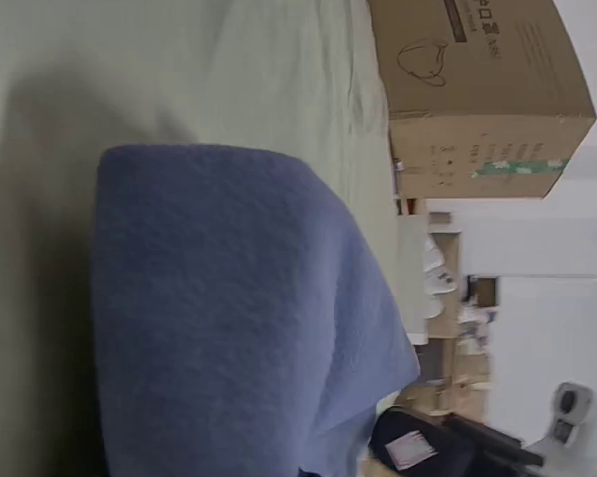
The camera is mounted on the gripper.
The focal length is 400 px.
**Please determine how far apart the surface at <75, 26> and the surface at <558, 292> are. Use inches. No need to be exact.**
approximately 136 in

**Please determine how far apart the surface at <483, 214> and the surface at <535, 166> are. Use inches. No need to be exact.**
approximately 88 in

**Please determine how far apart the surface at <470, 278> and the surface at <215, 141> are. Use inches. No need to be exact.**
approximately 124 in

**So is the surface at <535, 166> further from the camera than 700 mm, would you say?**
yep

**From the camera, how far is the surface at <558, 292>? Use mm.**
approximately 2766 mm

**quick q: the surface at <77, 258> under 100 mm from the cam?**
yep

